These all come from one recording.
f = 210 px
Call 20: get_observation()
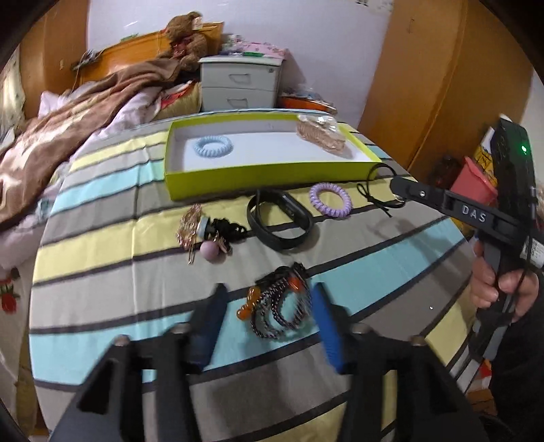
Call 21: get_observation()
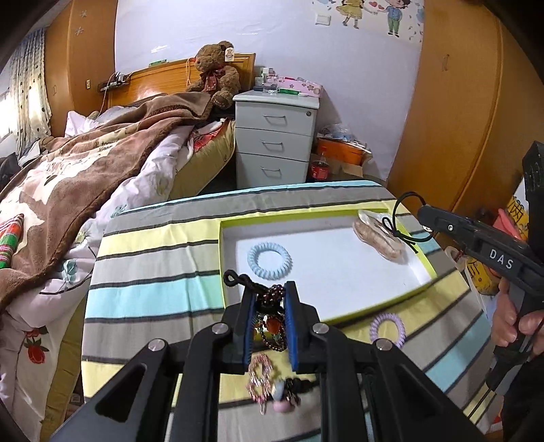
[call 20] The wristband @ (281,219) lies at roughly 8 inches from the camera.
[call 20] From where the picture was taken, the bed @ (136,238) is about 6 inches away.
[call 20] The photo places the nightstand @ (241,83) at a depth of 33 inches.
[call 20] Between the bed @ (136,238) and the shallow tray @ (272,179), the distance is 6 inches.
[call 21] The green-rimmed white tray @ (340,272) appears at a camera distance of 10 inches.
